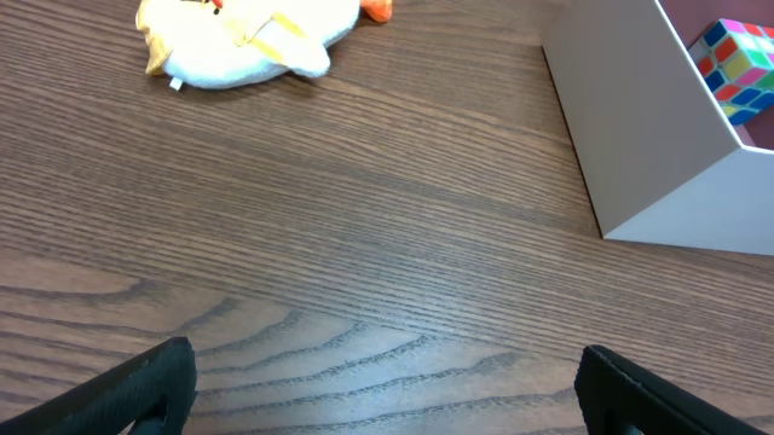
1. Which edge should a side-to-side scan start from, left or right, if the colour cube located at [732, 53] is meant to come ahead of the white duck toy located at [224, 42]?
right
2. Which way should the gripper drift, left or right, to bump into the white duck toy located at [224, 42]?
left
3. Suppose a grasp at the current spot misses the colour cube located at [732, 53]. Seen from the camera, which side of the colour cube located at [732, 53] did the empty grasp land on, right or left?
left
